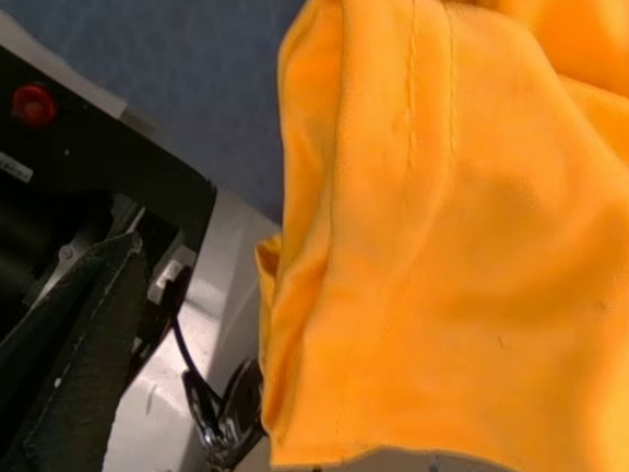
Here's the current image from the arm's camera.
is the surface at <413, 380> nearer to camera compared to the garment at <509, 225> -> no
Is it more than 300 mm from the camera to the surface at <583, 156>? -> no
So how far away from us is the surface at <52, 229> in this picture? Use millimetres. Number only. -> 587
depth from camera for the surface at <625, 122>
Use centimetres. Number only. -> 14.1
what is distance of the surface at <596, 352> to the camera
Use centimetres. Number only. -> 14.8
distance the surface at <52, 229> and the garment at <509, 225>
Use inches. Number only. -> 20.2
